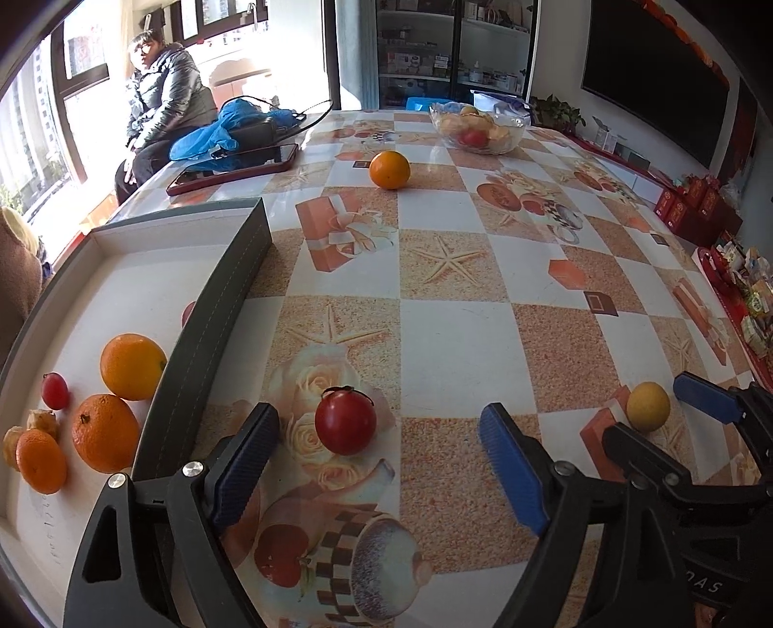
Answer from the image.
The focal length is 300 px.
Q1. To push the tray near (133, 276) off the nearer of the photo's left and right edges, which side of it do I poke, left or right? Answer in JSON.
A1. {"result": "right"}

Q2. If a reach ended at the red tomato-like fruit near (344, 417) instead of the orange near (133, 363), which way must the arm go to fix it, right or left? Answer in JSON.
A2. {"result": "left"}

Q3. Numbering the items starting from the image's right edge, which gets number 1, the orange near (133, 363) or the red tomato-like fruit near (344, 417)? Answer in JSON.
A3. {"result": "the red tomato-like fruit"}

